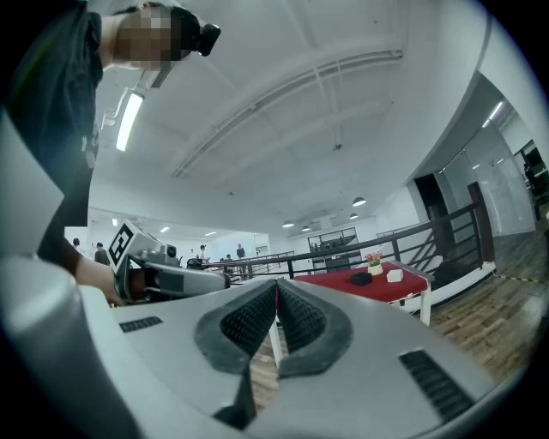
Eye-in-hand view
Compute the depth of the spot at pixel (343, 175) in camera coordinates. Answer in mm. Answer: 4689mm
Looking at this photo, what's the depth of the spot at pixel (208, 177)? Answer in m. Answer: 3.760m
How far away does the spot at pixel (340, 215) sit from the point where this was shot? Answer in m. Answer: 6.257m
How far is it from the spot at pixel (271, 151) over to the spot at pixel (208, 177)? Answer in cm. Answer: 216.7cm
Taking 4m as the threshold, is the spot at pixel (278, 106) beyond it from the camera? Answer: no
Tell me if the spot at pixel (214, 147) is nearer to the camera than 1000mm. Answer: no
